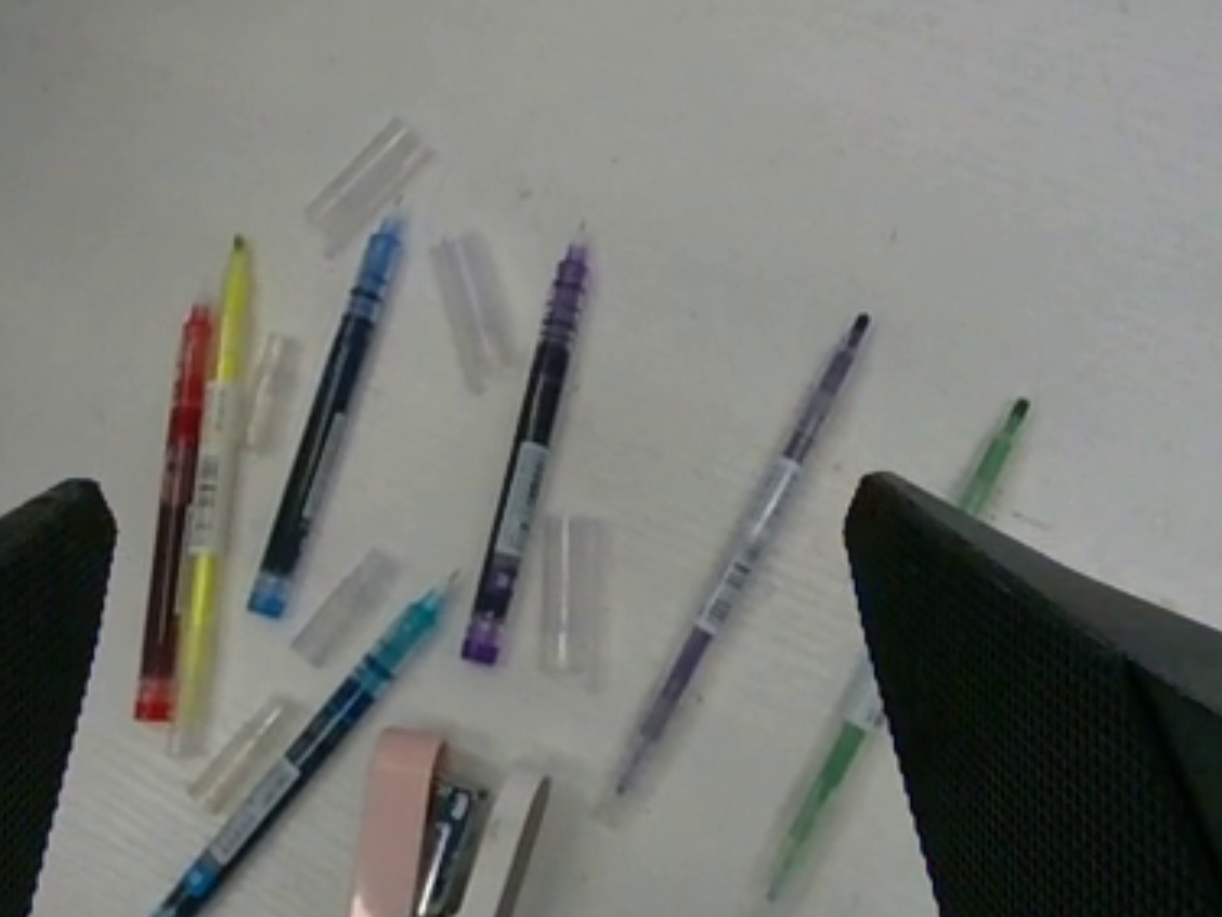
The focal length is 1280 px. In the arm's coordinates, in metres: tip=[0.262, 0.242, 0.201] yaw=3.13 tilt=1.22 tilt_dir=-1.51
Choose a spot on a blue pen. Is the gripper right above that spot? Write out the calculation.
Blue pen: pixel (417, 622)
Spot straight below the gripper: (630, 641)
Error right in the image ≈ -0.054 m
Error up in the image ≈ 0.005 m
Image right, in the arm's axes = (cos(yaw), sin(yaw)) = (cos(3.13), sin(3.13)) = (-1.000, 0.012)
Image up, in the arm's axes = (-sin(yaw), cos(yaw)) = (-0.012, -1.000)
Move = error right × image right + error up × image up = -0.054 × (-1.000, 0.012) + 0.005 × (-0.012, -1.000) = (0.054, -0.006) m
New position = tip + move = (0.262, 0.242) + (0.054, -0.006) = (0.316, 0.236) m
Length of the move = √(0.054² + (-0.006)²) = 0.054 m
Lined up (within 0.02 m)? 0.054 ≥ 0.02, so no
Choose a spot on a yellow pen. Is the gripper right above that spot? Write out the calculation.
Yellow pen: pixel (222, 401)
Spot straight below the gripper: (630, 641)
Error right in the image ≈ -0.112 m
Error up in the image ≈ 0.067 m
Image right, in the arm's axes = (cos(yaw), sin(yaw)) = (cos(3.13), sin(3.13)) = (-1.000, 0.012)
Image up, in the arm's axes = (-sin(yaw), cos(yaw)) = (-0.012, -1.000)
Move = error right × image right + error up × image up = -0.112 × (-1.000, 0.012) + 0.067 × (-0.012, -1.000) = (0.111, -0.068) m
New position = tip + move = (0.262, 0.242) + (0.111, -0.068) = (0.373, 0.174) m
Length of the move = √(0.111² + (-0.068)²) = 0.130 m
Lined up (within 0.02 m)? 0.130 ≥ 0.02, so no
